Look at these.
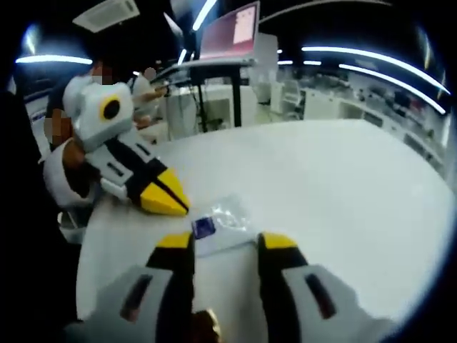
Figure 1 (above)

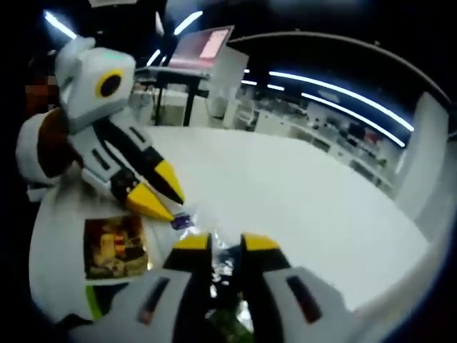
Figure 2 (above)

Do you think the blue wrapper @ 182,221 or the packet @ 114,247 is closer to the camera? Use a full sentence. Comparing the blue wrapper @ 182,221 with the packet @ 114,247, the nearer to the camera is the packet.
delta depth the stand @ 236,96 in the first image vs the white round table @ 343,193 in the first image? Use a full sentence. Subtracting the depth of the white round table @ 343,193 in the first image from that of the stand @ 236,96 in the first image gives 43.4 cm.
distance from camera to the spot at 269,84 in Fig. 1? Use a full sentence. The spot at 269,84 in Fig. 1 sits 357.1 cm from the camera.
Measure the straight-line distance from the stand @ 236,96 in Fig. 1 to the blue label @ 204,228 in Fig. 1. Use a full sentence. Going straight from the stand @ 236,96 in Fig. 1 to the blue label @ 204,228 in Fig. 1 covers 59.0 cm.
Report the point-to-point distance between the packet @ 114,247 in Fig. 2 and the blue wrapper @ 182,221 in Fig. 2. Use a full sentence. The 3D distance between the packet @ 114,247 in Fig. 2 and the blue wrapper @ 182,221 in Fig. 2 comes to 7.4 cm.
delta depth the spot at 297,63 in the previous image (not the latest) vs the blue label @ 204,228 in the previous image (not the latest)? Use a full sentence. Compared with the blue label @ 204,228 in the previous image (not the latest), the spot at 297,63 in the previous image (not the latest) is farther from the lens by 332.2 cm.
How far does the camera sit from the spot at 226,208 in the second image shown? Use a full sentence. Measured from the camera, the spot at 226,208 in the second image shown is 17.5 cm away.
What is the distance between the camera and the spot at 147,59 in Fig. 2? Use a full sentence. The range from the camera to the spot at 147,59 in Fig. 2 is 333.3 cm.
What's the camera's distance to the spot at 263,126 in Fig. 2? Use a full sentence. The camera is separated from the spot at 263,126 in Fig. 2 by 270.6 cm.
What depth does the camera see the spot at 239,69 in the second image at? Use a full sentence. The spot at 239,69 in the second image appears at a camera distance of 391.4 cm.
